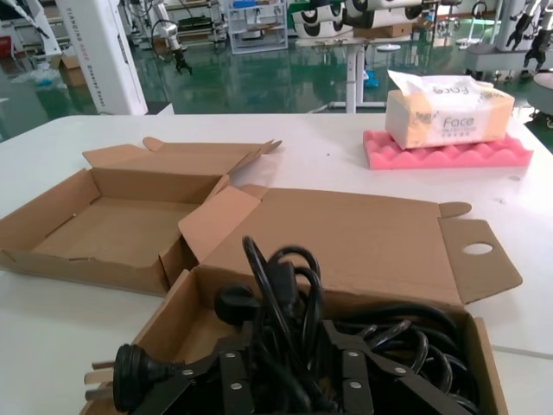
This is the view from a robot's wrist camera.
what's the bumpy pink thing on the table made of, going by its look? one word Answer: foam
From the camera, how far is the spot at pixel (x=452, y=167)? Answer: It's 19.9 in away.
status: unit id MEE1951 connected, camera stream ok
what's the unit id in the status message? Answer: the unit id is MEE1951.
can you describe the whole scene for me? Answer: a gripper is over an open cardboard box with black cables in it, and an empty open box sits to the left on a white table. a pack of tissues rests on a pink bumpy piece near the back. behind the table there's a workshop-like room with a shiny green floor and some robot arms.
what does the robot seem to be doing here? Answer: handling black cables in a box
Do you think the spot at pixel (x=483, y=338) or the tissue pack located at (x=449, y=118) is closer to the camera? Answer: The spot at pixel (x=483, y=338).
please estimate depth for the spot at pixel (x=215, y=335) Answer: Its depth is about 12.1 in.
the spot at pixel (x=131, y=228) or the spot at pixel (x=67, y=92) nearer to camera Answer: The spot at pixel (x=131, y=228) is nearer the lens.
